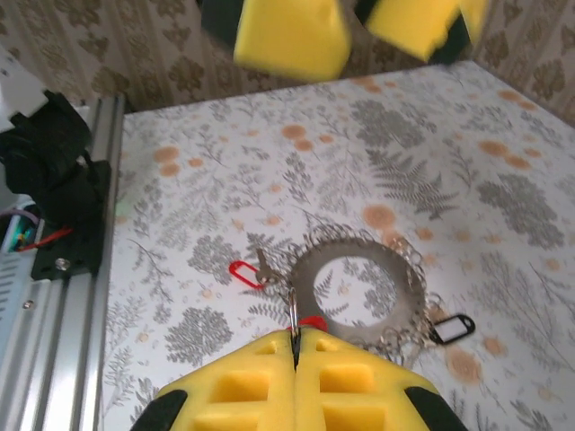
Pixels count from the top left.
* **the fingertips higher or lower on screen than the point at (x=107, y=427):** Higher.
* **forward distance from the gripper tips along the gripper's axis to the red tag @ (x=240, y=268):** 0.256 metres.
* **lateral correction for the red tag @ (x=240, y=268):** Left.
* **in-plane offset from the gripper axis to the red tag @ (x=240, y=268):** Left: 0.054 metres, down: 0.145 metres.
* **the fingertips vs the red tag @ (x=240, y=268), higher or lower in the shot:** Lower.
